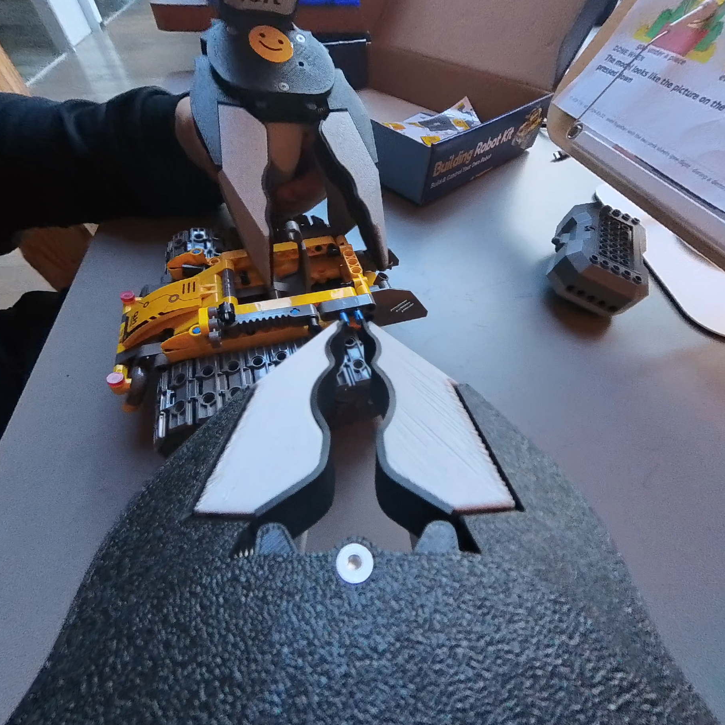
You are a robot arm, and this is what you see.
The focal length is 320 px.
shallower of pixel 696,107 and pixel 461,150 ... pixel 696,107
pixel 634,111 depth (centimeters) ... 24.9
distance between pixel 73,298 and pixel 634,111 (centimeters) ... 46.1
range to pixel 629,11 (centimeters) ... 25.9
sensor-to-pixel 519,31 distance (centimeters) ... 38.7
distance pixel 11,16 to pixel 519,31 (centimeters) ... 567.1
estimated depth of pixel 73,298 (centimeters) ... 24.6
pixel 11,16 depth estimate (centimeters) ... 317.2
